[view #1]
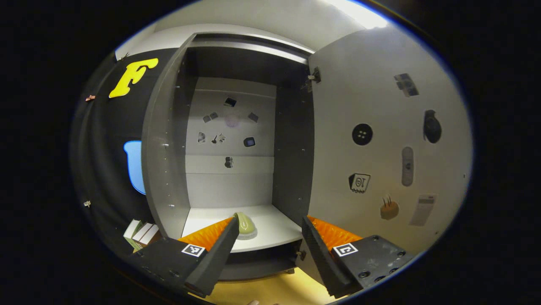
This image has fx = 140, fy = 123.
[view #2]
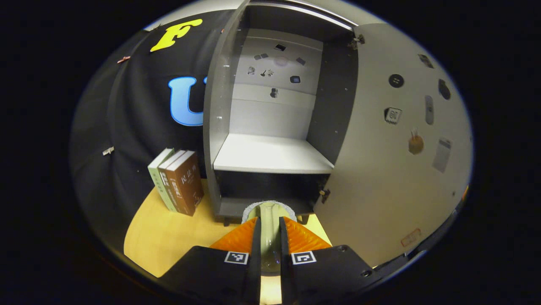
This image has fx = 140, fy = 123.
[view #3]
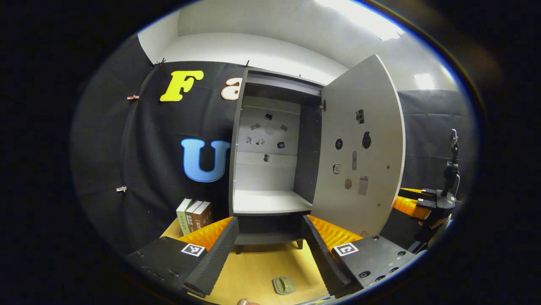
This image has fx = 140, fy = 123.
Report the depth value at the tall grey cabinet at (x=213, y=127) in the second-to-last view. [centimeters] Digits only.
29.6
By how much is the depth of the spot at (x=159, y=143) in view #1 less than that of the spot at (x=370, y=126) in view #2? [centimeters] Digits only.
4.0
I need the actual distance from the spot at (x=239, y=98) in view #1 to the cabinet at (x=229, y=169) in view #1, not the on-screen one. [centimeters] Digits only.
32.6
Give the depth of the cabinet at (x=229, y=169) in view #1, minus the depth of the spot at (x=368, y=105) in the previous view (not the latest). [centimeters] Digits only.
26.4
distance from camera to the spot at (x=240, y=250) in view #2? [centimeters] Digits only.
6.9
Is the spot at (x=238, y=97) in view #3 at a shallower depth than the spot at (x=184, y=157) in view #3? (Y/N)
Y
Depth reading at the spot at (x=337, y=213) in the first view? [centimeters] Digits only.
22.8
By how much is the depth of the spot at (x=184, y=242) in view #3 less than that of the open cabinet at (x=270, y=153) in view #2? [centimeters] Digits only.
34.7
